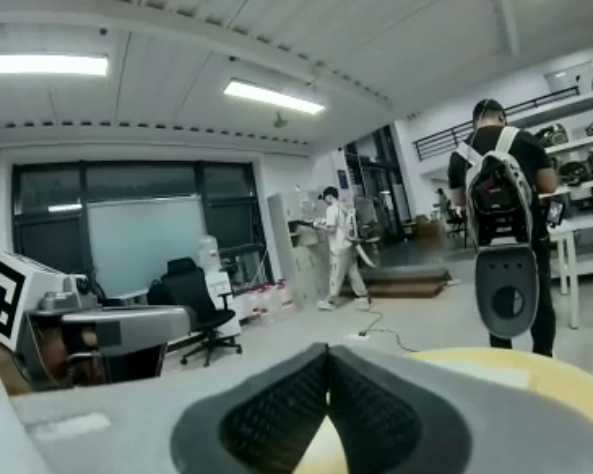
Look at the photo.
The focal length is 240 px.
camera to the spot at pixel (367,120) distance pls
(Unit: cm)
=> 371.8 cm
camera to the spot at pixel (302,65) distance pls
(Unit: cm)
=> 224.8 cm
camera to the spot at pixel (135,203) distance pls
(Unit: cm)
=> 332.9 cm
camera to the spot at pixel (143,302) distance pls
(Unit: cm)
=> 324.0 cm
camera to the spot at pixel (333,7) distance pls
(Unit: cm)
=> 160.0 cm
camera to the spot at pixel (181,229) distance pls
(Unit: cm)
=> 368.9 cm
